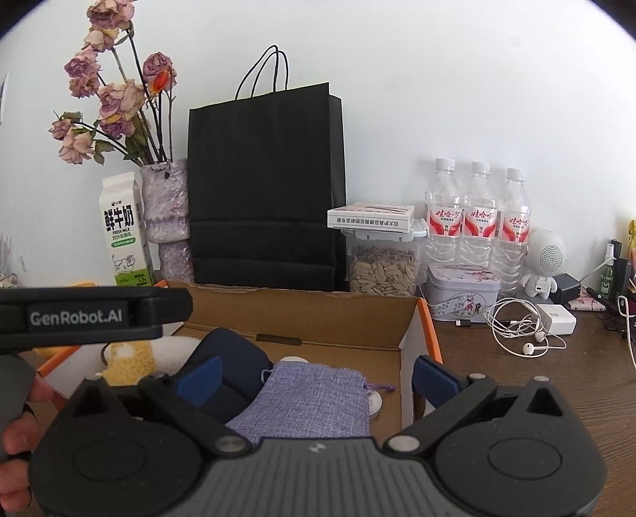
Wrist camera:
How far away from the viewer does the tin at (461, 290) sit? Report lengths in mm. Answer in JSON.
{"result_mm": 370}
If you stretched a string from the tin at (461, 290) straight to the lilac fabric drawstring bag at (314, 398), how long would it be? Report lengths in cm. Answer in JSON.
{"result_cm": 26.7}
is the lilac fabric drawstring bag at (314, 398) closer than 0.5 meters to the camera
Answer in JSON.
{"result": true}
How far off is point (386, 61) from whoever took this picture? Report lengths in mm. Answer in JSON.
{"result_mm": 383}
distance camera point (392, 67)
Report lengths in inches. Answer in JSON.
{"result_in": 15.2}
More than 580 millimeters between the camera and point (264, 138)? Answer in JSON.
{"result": false}
